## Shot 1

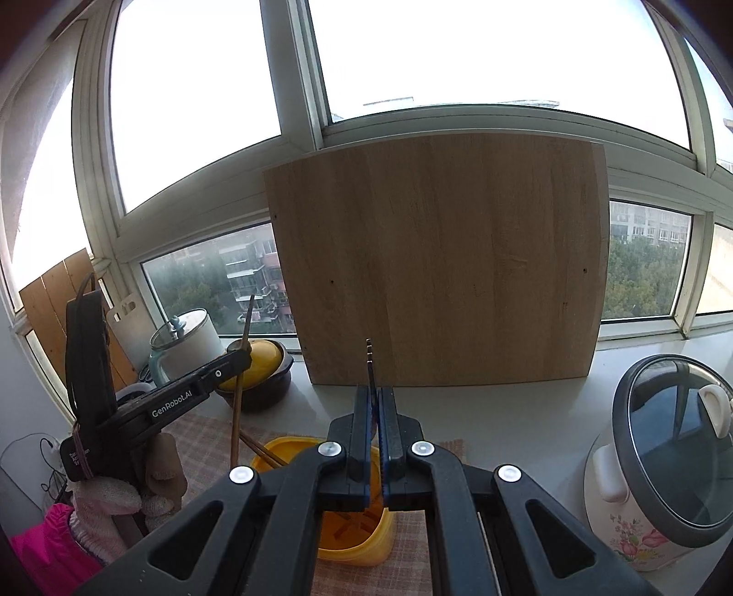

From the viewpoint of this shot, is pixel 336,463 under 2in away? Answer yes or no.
no
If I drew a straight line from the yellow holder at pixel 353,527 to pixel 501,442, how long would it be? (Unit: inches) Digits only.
9
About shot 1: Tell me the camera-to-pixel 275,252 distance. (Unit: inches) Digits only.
22
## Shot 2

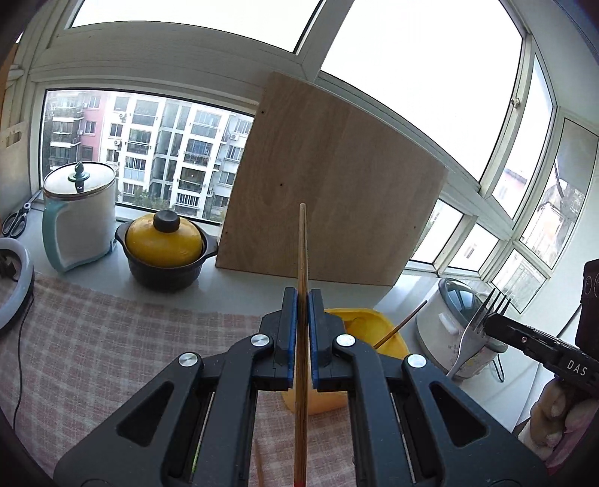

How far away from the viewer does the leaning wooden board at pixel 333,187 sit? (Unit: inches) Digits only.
18
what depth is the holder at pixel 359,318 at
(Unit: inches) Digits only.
12
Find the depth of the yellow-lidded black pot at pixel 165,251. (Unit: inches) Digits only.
13
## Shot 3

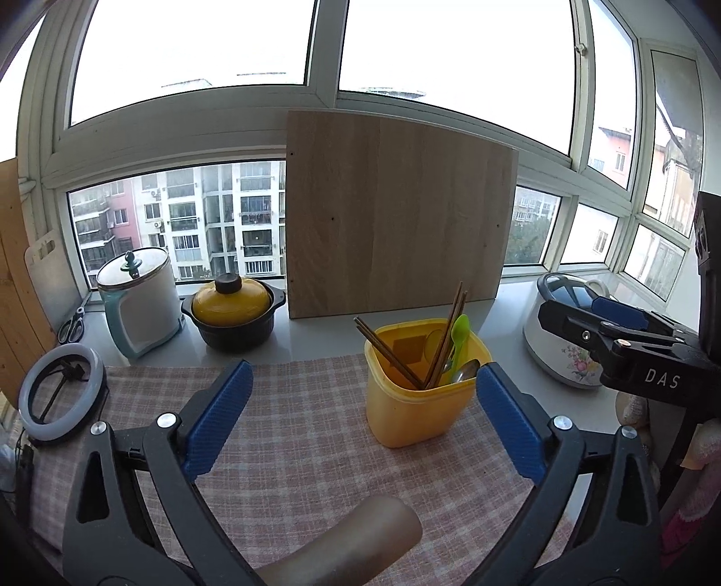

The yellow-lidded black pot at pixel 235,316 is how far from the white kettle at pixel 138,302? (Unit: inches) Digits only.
7
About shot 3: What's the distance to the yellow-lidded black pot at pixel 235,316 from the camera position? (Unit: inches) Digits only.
17
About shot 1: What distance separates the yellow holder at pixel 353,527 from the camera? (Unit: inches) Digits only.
11
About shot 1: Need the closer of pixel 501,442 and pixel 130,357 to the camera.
pixel 501,442
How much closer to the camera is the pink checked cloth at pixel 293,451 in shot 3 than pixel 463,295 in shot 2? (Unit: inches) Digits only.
7
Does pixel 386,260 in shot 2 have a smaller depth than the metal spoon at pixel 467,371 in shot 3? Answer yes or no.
no
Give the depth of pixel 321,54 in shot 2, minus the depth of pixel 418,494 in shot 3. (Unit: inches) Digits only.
3
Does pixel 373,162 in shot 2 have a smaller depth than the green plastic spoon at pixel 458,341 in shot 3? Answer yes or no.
no
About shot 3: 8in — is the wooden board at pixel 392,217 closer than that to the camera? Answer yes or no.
no
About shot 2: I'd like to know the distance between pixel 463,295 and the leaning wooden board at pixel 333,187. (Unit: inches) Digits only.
17
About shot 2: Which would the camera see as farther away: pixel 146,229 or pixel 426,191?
pixel 426,191
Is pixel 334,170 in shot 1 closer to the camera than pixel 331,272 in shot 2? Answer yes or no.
yes
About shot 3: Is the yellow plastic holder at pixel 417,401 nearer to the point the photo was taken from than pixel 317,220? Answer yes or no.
yes
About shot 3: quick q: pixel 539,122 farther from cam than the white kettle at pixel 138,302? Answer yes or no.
yes
